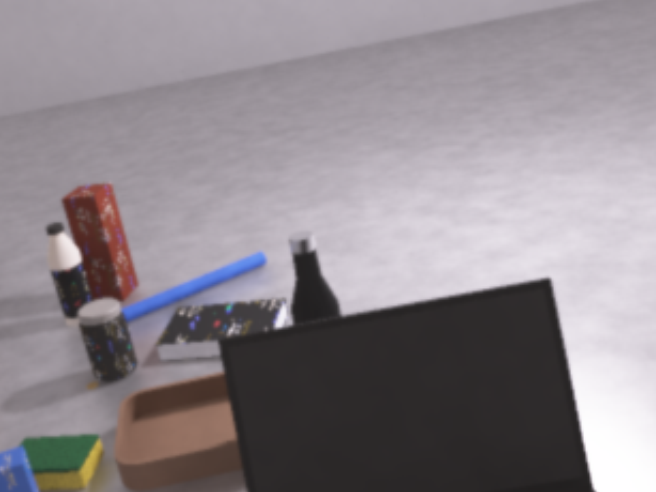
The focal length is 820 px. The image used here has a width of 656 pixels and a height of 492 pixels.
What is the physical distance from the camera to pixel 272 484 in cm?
82.3

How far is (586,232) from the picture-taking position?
1421 mm

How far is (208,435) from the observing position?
1022 millimetres

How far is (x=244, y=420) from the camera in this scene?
2.694 ft

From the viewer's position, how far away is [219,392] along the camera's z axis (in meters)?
1.098

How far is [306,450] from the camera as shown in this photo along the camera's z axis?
2.704 ft

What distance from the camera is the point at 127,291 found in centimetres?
147.8

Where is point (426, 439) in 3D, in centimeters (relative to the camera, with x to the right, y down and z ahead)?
(9.3, 19.0, 82.9)

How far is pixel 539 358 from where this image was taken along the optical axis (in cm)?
83.3

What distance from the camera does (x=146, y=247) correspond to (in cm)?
171.6
